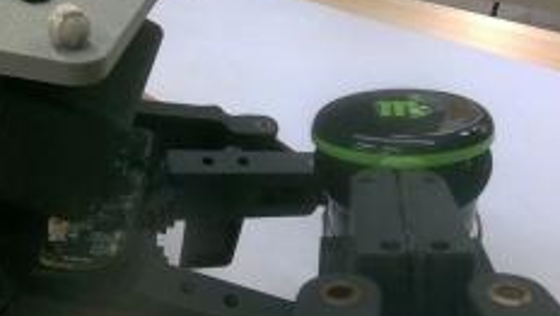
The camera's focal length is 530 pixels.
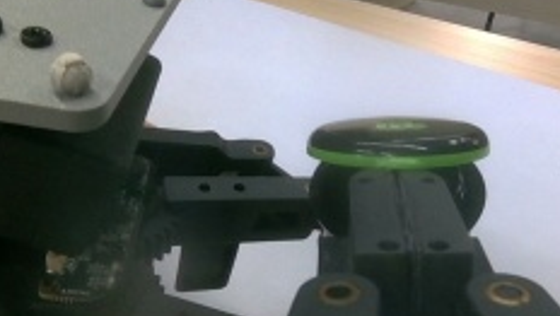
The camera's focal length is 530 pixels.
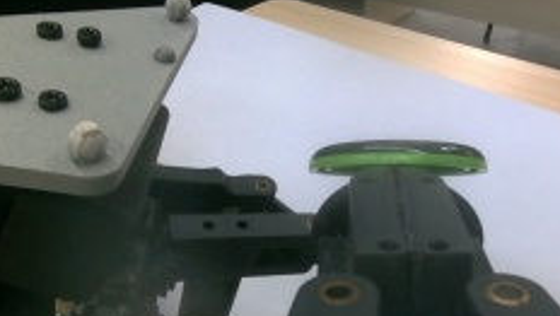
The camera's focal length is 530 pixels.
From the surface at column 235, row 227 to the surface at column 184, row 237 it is 15 mm.
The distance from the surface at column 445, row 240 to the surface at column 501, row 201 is 219 mm.
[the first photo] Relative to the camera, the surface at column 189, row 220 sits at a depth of 165 mm.
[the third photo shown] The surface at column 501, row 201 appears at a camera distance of 274 mm.
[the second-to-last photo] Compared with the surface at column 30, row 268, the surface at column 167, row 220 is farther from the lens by 30 mm.
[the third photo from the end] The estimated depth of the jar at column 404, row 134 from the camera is 110 mm.
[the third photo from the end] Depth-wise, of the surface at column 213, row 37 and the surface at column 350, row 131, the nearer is the surface at column 350, row 131.
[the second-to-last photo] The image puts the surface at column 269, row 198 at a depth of 156 mm.
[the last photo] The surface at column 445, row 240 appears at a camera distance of 77 mm.
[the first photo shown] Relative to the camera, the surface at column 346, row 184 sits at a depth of 117 mm.
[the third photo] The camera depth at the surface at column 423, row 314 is 75 mm.
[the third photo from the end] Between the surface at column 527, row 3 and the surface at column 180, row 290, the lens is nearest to the surface at column 180, row 290.
